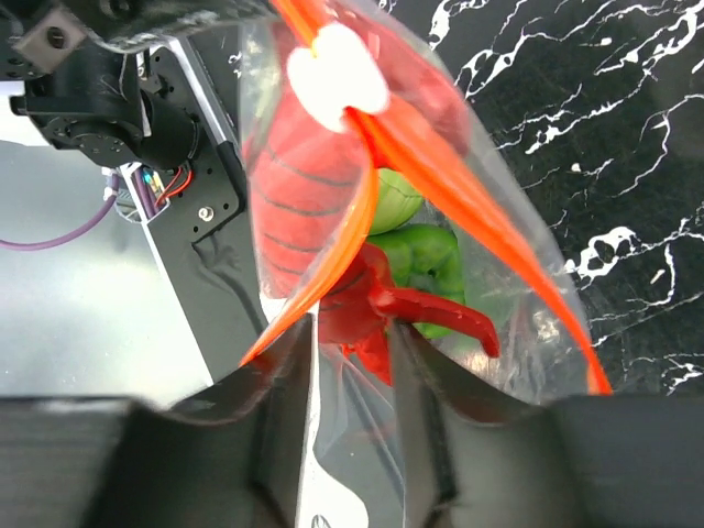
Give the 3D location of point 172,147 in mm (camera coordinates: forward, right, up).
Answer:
(386, -166, 109)

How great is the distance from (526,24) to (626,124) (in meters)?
0.105

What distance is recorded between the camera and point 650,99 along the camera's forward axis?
0.950ft

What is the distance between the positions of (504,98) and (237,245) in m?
0.259

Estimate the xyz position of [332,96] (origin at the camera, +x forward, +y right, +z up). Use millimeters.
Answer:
(72, -4, 29)

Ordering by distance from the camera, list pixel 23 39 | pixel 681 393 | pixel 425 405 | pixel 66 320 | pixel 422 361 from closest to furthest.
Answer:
pixel 425 405 < pixel 422 361 < pixel 23 39 < pixel 681 393 < pixel 66 320

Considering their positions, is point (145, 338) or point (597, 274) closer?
point (597, 274)

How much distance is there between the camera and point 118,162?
35.5 centimetres

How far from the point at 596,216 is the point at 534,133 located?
0.245 feet

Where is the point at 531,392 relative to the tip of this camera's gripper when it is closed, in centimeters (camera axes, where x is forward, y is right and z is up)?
(16.1, 12.9, -7.0)

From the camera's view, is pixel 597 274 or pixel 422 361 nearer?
pixel 422 361

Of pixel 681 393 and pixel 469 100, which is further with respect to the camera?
pixel 469 100

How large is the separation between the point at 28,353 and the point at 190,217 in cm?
28.9

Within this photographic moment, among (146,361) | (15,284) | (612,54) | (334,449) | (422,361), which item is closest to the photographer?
(422,361)

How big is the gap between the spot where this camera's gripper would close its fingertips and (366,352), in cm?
1.7

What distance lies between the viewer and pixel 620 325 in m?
0.291

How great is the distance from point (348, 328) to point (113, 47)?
0.369ft

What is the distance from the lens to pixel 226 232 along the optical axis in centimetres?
40.6

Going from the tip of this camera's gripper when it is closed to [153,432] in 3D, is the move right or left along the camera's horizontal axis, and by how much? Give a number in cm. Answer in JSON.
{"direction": "left", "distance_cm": 1.7}

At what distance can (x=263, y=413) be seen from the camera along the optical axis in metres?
0.073

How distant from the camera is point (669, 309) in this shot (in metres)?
0.282

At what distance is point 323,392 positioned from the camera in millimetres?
367

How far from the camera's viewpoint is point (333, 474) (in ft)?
1.182

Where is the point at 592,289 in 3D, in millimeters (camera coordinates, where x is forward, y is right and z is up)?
(298, 165, -15)

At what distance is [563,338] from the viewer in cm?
30.3

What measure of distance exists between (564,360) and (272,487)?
0.281 metres

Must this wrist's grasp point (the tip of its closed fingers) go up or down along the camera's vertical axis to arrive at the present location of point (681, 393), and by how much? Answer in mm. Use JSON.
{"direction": "down", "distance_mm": 62}
